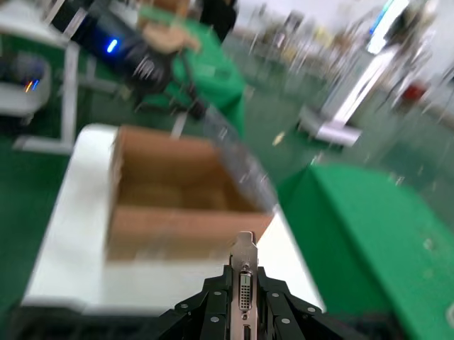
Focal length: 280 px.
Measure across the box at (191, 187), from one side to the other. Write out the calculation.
Physical span ≈ 28.3 cm
Opposite edges: (188, 259), (194, 137)
Span in the image = √((194 − 188)² + (259 − 137)²) = 122 px
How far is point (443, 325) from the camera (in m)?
0.774
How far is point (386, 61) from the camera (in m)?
2.686
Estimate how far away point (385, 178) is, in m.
1.423
